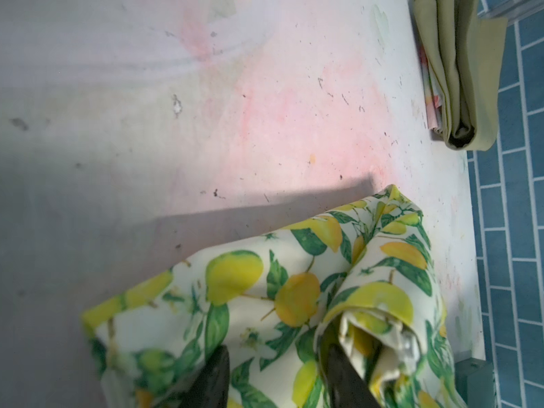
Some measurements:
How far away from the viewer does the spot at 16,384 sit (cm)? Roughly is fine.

~6 cm

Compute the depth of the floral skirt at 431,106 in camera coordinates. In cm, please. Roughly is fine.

~32 cm

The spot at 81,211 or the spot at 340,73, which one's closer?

The spot at 81,211

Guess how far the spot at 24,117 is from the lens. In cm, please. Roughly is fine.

~7 cm

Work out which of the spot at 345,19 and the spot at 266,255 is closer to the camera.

The spot at 266,255

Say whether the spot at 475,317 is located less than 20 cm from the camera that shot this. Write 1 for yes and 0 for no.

0

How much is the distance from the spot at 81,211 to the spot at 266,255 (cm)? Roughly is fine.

~6 cm

